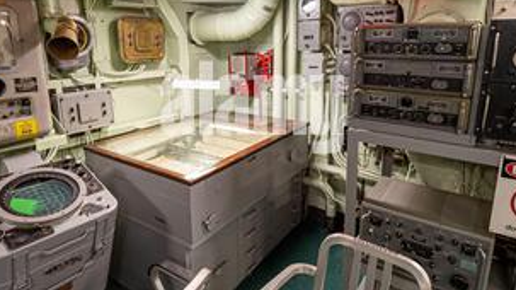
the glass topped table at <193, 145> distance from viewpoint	226 centimeters
